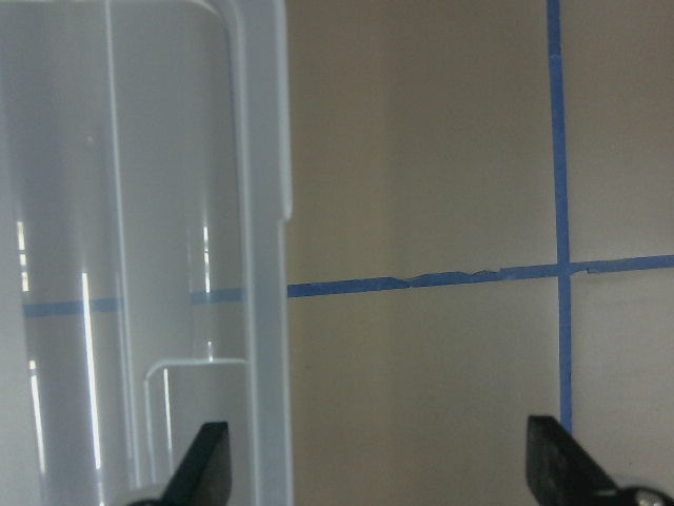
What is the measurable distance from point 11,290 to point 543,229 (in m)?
0.417

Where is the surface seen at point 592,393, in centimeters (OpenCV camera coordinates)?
(21.2, 11.8, 40.9)

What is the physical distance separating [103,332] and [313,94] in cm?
24.4

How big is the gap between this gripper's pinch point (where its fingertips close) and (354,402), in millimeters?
246

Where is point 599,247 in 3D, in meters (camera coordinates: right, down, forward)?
(0.211, -0.005, 0.396)

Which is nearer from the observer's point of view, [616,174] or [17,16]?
[17,16]

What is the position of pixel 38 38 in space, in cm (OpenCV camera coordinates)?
(-21.8, -15.5, 35.2)

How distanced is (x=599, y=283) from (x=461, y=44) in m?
0.220

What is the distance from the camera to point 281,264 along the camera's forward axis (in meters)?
0.383

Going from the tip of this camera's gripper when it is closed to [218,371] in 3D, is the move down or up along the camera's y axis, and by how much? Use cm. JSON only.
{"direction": "down", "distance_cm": 3.6}

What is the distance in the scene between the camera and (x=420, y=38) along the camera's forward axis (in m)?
0.370

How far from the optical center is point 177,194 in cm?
37.2

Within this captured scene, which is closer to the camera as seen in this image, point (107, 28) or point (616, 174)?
point (107, 28)

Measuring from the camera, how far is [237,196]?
1.229 feet

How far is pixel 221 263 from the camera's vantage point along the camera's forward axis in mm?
380

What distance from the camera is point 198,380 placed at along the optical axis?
38.9 centimetres

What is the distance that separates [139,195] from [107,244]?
44mm

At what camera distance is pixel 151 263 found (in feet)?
1.234

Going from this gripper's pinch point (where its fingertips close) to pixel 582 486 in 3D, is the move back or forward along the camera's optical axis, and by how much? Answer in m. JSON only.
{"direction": "back", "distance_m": 0.049}

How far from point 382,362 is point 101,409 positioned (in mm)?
226

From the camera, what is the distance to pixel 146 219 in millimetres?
372

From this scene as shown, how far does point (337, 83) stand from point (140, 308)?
229 mm

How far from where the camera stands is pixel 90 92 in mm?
359

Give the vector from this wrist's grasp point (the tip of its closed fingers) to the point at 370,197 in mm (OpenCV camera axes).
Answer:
(12, -101, 221)
